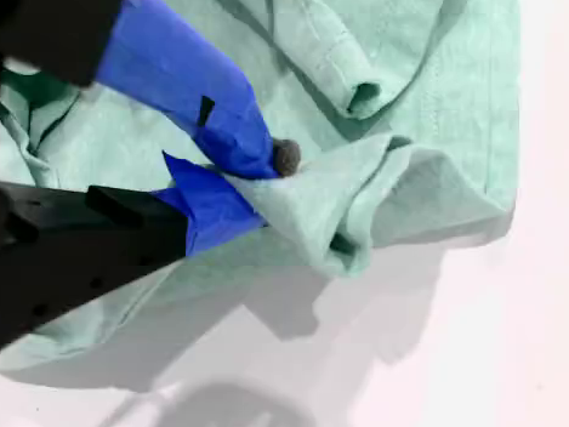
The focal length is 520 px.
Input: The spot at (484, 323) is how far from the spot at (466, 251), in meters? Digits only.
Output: 0.017
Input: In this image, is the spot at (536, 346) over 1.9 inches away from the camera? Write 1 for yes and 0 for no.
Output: 1
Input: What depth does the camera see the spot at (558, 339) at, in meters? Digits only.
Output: 0.102
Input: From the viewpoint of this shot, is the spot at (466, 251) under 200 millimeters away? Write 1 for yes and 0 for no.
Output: 1
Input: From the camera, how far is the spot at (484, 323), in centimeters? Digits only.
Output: 11.0
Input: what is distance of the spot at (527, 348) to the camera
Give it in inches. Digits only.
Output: 4.1
